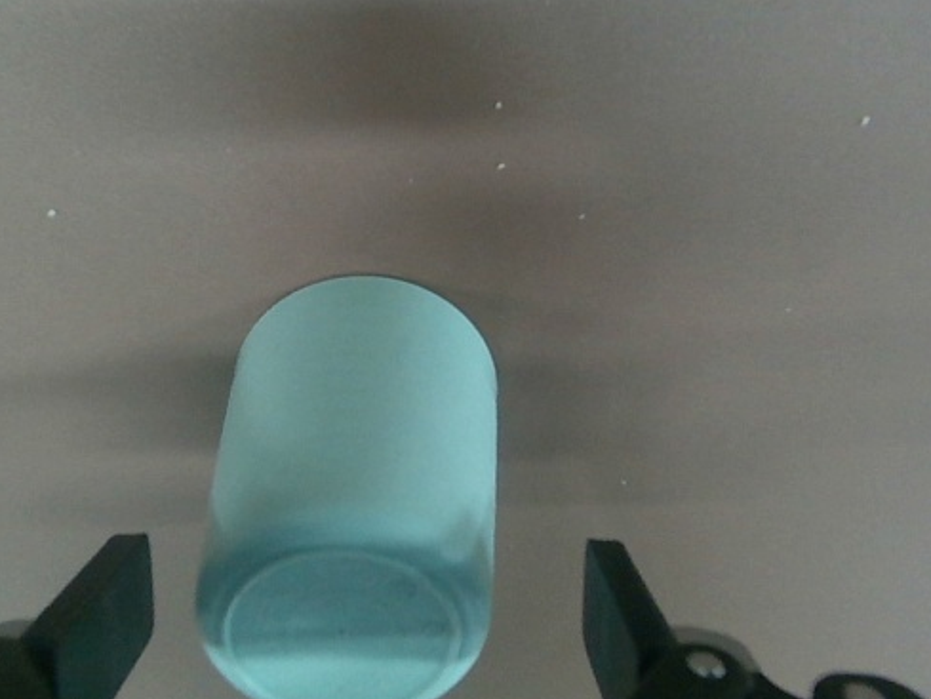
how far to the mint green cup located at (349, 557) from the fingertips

1.5 in.

